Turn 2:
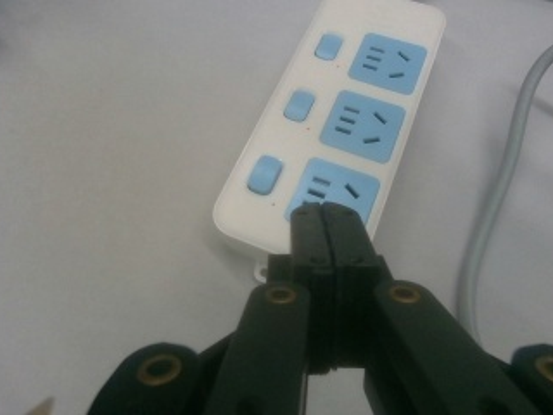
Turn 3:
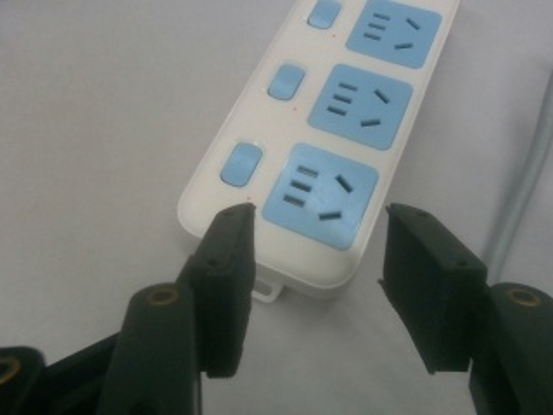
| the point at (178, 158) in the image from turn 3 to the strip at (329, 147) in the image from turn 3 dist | 7.7 centimetres. |
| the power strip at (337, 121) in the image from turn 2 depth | 18.0 centimetres. |
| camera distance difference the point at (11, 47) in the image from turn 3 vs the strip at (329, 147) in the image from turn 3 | 7.6 centimetres. |
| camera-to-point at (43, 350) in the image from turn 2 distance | 17.5 centimetres. |
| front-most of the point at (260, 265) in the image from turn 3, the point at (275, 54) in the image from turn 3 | The point at (260, 265) in the image from turn 3. |
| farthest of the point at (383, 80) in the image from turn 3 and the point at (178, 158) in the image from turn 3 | The point at (178, 158) in the image from turn 3. |
